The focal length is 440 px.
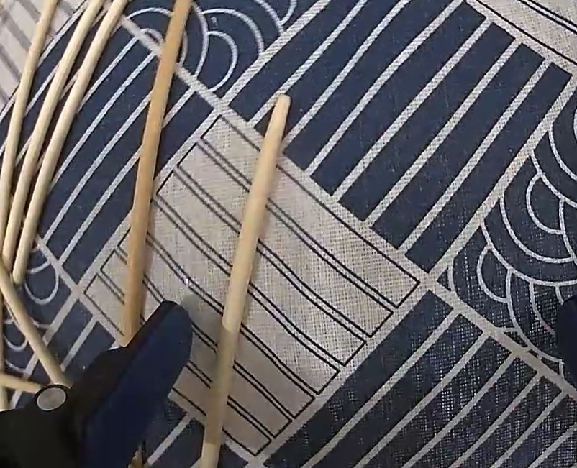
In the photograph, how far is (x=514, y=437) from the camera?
10.4cm

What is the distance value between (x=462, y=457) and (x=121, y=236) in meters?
0.12

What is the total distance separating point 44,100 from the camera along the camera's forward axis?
5.23 inches

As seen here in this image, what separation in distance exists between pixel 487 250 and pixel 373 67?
59mm

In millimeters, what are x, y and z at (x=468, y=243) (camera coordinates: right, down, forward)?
(46, 3, 108)

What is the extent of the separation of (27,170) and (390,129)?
12.1 cm

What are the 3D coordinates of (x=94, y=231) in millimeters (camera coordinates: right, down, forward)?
(-61, 1, 130)

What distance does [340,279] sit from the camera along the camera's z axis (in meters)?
0.12

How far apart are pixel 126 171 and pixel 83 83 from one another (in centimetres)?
3.6

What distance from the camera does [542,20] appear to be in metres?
0.10

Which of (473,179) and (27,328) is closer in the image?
(473,179)

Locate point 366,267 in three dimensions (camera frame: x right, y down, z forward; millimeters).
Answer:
(20, 9, 114)

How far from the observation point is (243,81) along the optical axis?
0.12 metres

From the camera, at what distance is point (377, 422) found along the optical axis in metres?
0.11

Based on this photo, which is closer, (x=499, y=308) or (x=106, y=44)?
(x=499, y=308)

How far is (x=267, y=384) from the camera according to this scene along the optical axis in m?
0.12

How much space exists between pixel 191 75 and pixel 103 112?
33mm

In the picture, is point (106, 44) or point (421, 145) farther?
point (106, 44)

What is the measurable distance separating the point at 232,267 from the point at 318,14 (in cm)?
7.6

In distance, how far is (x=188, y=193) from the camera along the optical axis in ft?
0.41

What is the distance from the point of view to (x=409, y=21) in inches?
4.42
